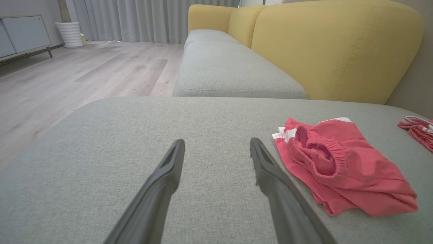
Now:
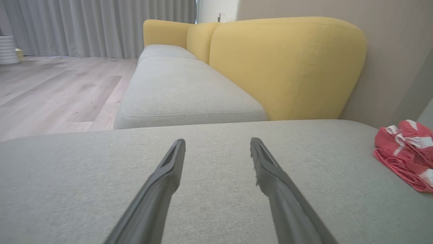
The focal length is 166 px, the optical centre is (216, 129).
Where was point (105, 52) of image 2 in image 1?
[152, 37]
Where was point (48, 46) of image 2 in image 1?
[105, 31]
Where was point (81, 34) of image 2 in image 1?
[133, 20]
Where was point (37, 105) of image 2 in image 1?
[103, 81]
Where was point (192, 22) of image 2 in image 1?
[235, 6]
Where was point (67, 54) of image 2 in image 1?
[120, 39]
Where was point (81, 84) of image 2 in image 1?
[134, 66]
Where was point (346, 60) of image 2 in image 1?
[397, 44]
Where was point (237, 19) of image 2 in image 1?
[284, 1]
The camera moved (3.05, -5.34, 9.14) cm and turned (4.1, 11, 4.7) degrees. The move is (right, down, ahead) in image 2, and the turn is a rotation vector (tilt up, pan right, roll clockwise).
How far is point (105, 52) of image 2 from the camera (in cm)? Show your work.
In image 1: (152, 37)
Lens distortion: small
With the camera's turn undone = (152, 37) rotated by (-4.1, -11, -4.7) degrees = (108, 51)
Shift in x = 108 − 105 = 3 px, too small to triangulate
Depth ≈ 302.0 cm
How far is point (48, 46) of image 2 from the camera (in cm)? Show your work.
In image 1: (105, 31)
Lens distortion: too large to triangulate
Depth ≈ 268.5 cm
